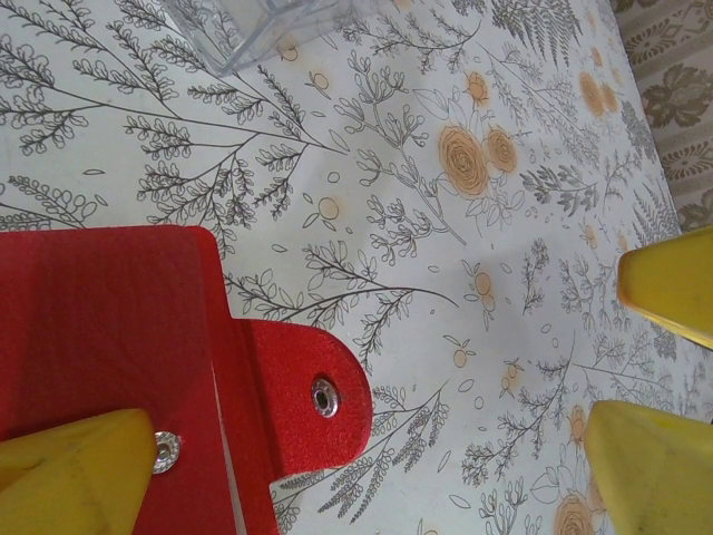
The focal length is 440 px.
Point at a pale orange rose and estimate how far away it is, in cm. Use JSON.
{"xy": [461, 155], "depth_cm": 22.8}
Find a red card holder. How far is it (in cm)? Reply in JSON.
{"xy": [117, 322], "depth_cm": 9.7}
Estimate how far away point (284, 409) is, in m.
0.116
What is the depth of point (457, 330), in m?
0.197
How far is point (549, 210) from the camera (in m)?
0.276
